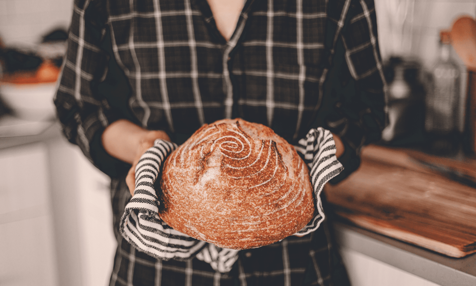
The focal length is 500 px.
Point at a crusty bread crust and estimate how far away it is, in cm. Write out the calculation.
Position in the image: (236, 186)
Edges: (162, 178), (312, 196)
Size in pixels = √((312 − 162)² + (196 − 178)²) = 151 px
Actual size ≈ 21.0 cm
Depth = focal length × actual size / size in pixels = 500 × 21.0 / 151 = 69.5 cm
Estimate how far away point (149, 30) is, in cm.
86.9
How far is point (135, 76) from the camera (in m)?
0.887
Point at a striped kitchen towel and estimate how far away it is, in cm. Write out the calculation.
Position in the image: (186, 245)
Edges: (121, 232), (340, 163)
Size in pixels = √((340 − 121)² + (232 − 163)²) = 230 px
Actual size ≈ 33.5 cm
Depth = focal length × actual size / size in pixels = 500 × 33.5 / 230 = 72.8 cm
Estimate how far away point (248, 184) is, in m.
0.683
